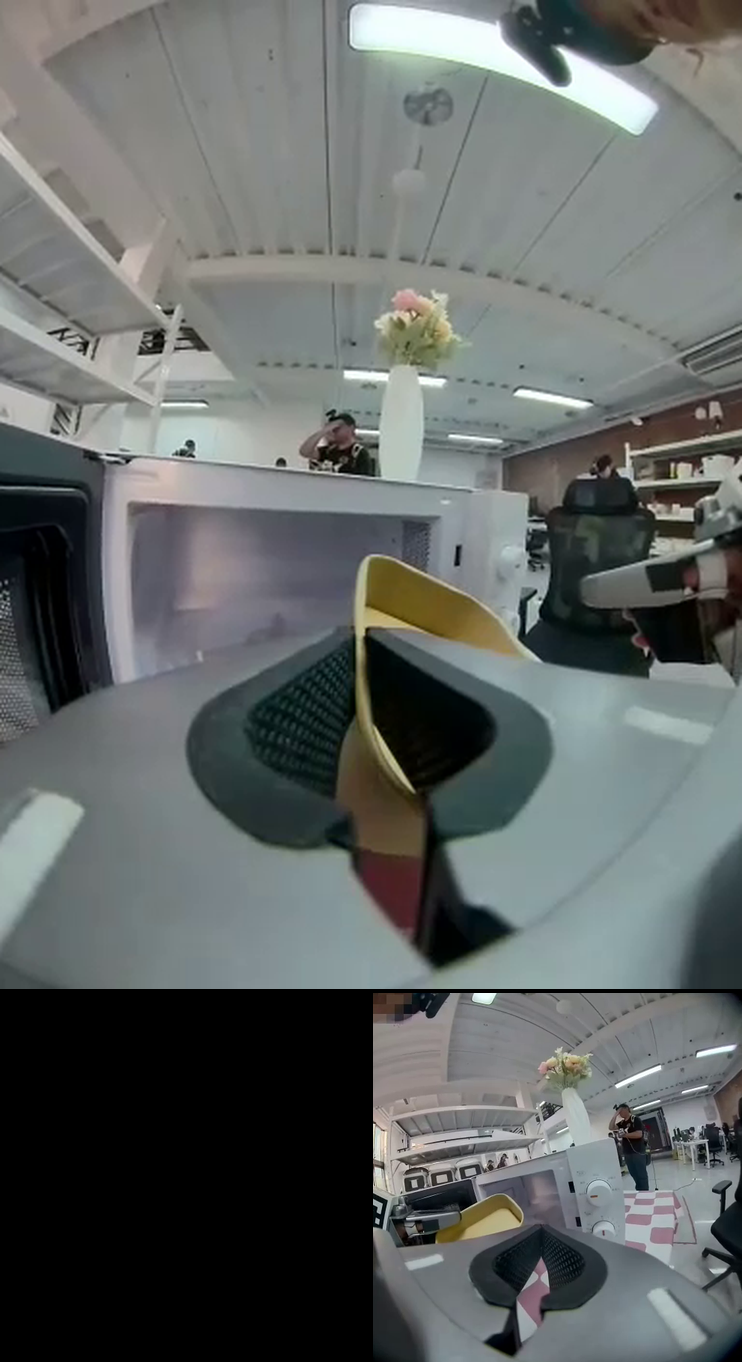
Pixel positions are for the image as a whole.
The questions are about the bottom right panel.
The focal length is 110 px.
- depth at the container at column 481, row 1219: 207 millimeters
- camera-to-spot at column 533, row 1161 distance: 240 millimeters
- sensor-to-spot at column 592, row 1105 distance: 3758 millimeters
